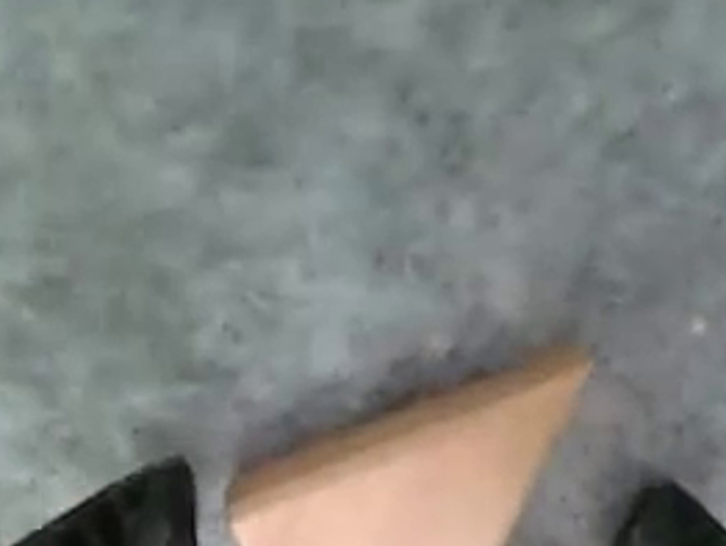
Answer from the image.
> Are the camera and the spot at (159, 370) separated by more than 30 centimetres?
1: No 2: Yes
1: No
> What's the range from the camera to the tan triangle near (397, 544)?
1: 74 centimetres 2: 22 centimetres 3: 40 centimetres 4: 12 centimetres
4: 12 centimetres
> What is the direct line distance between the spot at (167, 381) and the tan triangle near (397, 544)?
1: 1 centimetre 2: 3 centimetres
2: 3 centimetres
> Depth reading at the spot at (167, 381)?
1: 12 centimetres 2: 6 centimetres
1: 12 centimetres
